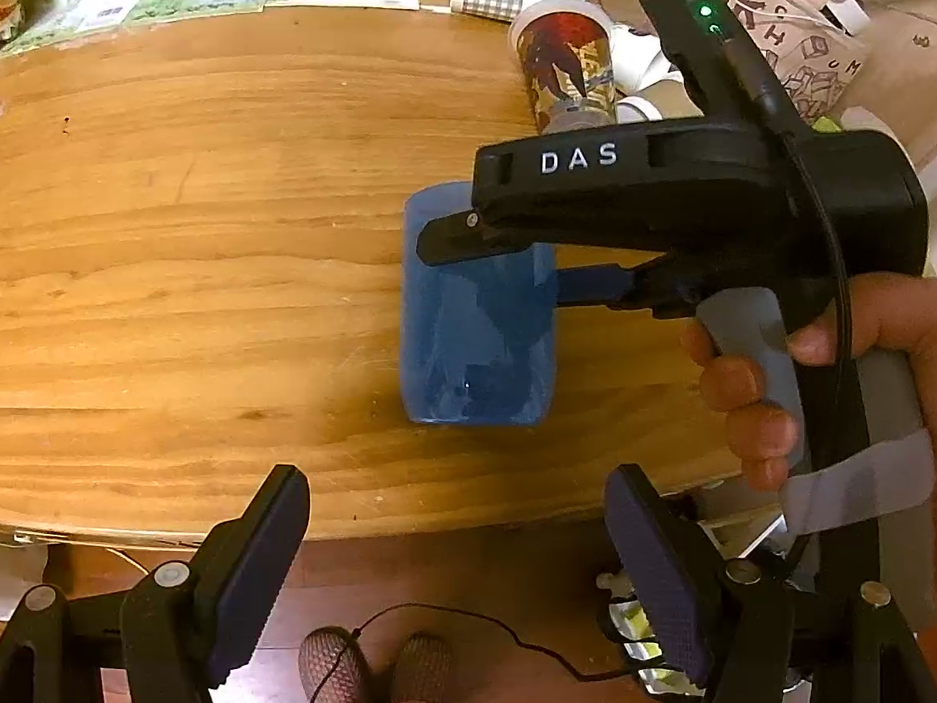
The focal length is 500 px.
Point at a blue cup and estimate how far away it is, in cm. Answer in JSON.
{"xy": [477, 328], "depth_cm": 20.5}
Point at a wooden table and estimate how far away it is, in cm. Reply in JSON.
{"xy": [128, 256], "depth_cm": 23.7}
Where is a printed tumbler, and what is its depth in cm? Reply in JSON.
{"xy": [565, 69], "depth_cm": 29.9}
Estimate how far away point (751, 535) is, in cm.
59.2
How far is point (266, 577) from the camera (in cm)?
8.3
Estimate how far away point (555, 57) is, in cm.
30.4
